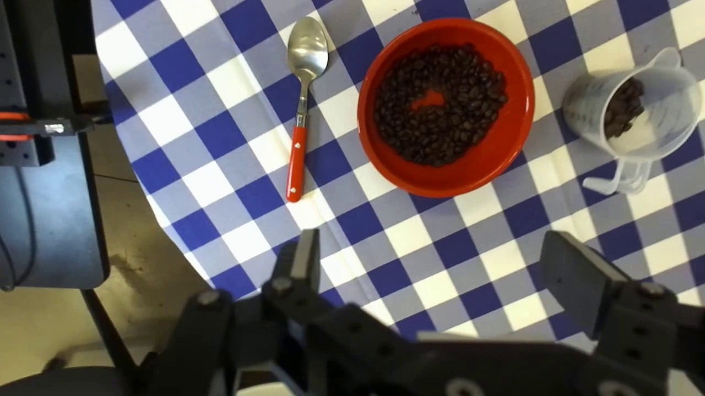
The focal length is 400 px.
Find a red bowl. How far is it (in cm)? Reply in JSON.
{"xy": [520, 105], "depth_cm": 38.1}
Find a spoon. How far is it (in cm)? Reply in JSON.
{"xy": [300, 148], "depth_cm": 43.6}
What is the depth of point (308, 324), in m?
0.096
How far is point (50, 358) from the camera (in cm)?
152.9
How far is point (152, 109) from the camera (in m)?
0.431
